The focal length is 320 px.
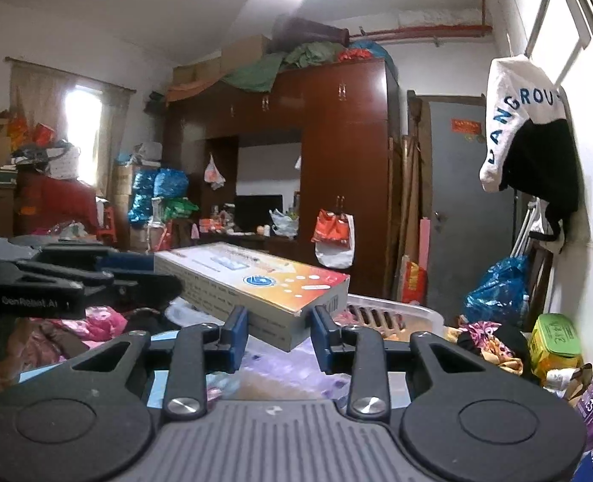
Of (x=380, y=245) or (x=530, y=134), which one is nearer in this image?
(x=530, y=134)

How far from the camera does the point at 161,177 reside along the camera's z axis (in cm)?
310.6

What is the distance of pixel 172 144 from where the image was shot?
11.573ft

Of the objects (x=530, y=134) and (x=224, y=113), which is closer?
(x=530, y=134)

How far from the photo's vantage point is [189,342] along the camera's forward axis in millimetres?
93

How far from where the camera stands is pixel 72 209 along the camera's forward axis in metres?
2.551

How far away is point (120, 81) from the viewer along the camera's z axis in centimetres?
323.0

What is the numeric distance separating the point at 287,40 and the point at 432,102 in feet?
5.173

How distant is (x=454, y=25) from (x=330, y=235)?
7.963 feet

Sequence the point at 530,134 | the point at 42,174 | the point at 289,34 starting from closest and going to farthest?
the point at 530,134 < the point at 42,174 < the point at 289,34

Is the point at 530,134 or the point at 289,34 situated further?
the point at 289,34

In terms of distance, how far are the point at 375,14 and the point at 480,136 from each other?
5.653ft

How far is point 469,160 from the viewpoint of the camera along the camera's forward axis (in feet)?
7.684

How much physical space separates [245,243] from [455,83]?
2.642 m

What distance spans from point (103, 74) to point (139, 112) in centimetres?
75.1

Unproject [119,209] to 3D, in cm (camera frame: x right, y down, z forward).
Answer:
(-210.3, -37.3, 334.2)

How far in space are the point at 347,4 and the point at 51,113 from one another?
3.422 m

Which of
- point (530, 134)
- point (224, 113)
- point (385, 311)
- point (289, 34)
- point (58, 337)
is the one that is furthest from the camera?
point (224, 113)

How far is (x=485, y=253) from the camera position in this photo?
233.1 centimetres

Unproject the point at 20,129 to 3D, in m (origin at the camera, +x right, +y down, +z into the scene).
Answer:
(-2.773, -1.134, 2.122)

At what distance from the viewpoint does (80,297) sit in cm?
14.3

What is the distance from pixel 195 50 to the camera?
354.8 centimetres

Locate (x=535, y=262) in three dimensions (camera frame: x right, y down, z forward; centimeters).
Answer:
(127.1, 11.7, 132.2)
